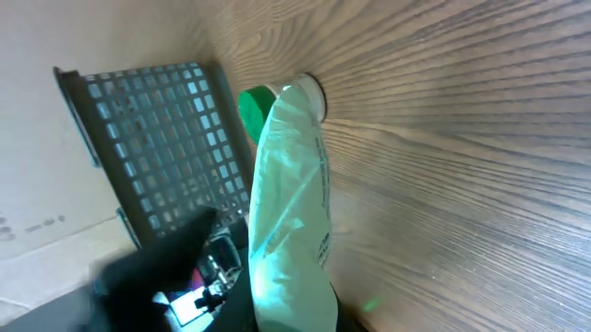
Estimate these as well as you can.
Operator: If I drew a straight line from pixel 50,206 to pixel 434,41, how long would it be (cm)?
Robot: about 95.4 cm
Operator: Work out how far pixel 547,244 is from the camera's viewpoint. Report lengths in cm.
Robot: about 19.9 cm
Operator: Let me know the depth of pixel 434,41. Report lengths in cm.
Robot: about 21.3 cm
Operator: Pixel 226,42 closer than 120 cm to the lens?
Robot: yes
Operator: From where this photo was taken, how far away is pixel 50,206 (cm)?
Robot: about 78.2 cm
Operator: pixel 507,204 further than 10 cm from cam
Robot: yes
